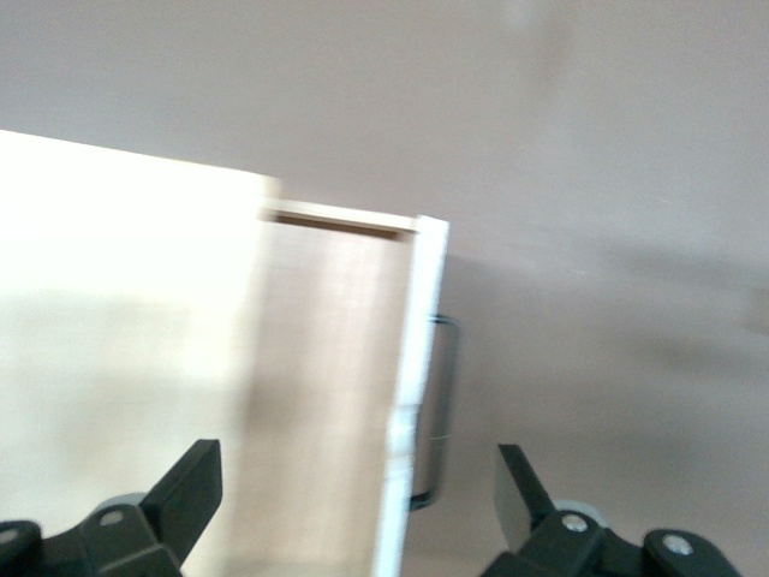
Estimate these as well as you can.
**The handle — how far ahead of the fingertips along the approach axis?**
37.5 centimeters.

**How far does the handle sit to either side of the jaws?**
7.0 centimeters right.

